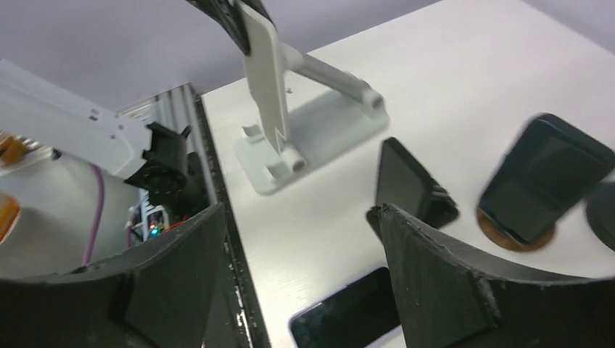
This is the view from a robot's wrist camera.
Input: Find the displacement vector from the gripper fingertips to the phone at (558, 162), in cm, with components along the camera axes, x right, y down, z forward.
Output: [22.9, -2.8, 13.0]
